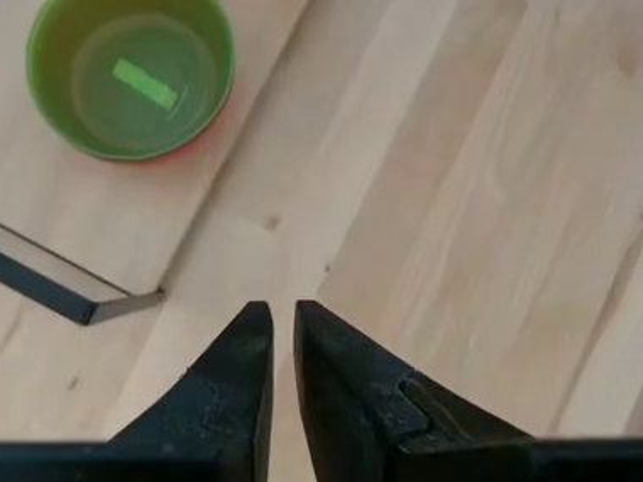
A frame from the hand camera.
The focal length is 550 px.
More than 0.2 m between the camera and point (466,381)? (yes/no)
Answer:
yes
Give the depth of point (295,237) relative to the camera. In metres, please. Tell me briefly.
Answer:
Close to 0.400 m.
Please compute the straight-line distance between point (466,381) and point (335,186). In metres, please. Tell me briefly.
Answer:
About 0.166 m, straight-line.
